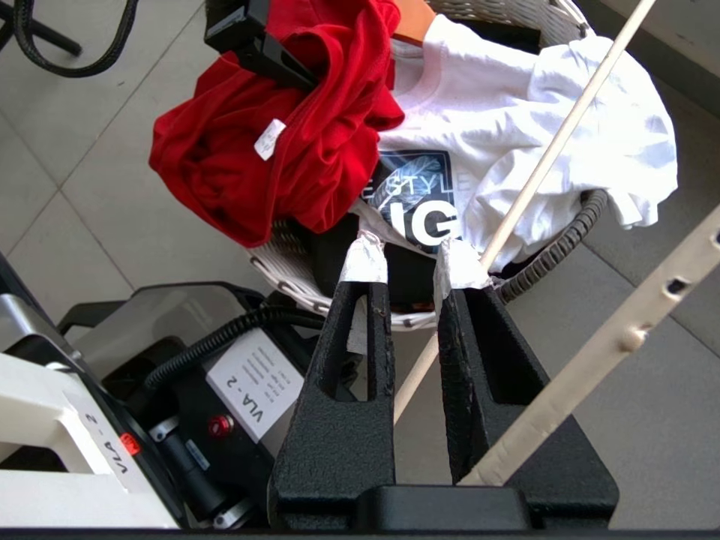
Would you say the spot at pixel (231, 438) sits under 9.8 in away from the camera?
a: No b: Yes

a

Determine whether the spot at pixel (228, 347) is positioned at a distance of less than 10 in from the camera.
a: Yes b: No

b

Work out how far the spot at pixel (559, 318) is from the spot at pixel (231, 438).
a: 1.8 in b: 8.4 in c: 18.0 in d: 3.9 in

c

